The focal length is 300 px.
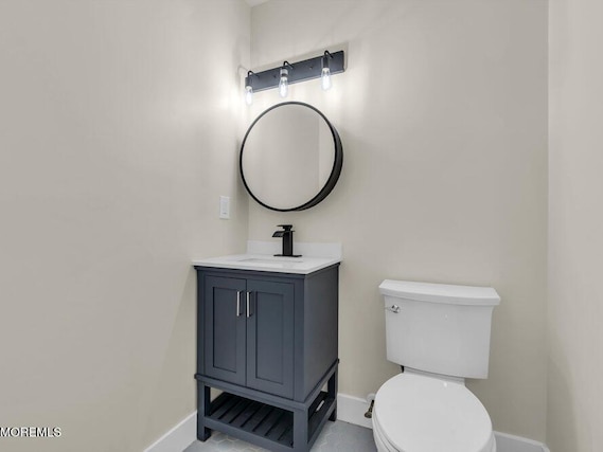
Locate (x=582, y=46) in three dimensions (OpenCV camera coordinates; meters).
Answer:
(0.88, -0.56, 0.95)

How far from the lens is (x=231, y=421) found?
1423 millimetres

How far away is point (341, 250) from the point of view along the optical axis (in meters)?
1.66

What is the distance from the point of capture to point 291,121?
1.73 meters

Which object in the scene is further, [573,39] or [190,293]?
[190,293]

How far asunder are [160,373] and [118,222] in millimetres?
681

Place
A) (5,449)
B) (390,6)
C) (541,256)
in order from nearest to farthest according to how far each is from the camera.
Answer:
(5,449), (541,256), (390,6)

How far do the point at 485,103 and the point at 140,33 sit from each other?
1535 mm

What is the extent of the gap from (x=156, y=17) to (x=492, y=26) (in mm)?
1502

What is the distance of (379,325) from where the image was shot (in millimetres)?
1569

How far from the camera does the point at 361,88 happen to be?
5.35ft

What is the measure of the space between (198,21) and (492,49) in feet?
4.67

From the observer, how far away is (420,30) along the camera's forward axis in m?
1.51

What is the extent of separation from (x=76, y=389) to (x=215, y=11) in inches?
73.5

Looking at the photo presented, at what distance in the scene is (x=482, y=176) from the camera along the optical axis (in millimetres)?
1385

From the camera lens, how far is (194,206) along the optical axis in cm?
149

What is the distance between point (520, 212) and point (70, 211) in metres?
1.76

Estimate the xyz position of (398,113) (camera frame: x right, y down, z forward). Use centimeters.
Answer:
(50, -58, 155)

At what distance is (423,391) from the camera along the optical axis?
1.09 metres

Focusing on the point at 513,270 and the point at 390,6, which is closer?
the point at 513,270

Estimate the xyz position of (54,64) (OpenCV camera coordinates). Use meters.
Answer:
(-0.78, -0.51, 0.92)

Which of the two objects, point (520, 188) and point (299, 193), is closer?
point (520, 188)

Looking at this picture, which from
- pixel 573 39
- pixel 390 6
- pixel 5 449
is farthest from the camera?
pixel 390 6
